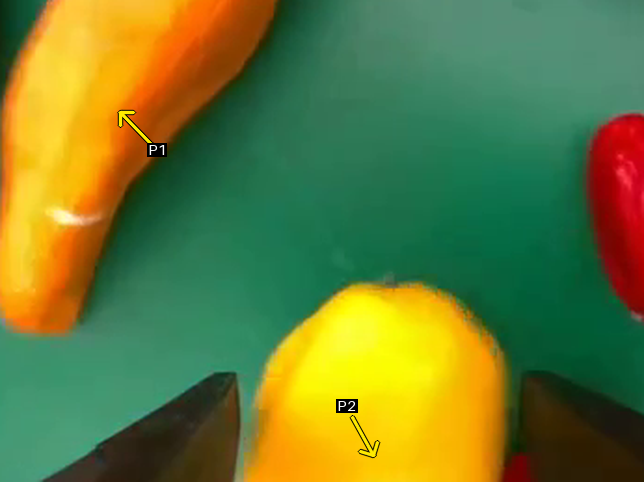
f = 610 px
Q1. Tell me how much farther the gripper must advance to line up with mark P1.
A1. 22 millimeters

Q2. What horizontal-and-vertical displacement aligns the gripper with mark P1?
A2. left 50 millimeters, up 49 millimeters

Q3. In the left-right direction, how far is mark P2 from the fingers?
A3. left 4 millimeters

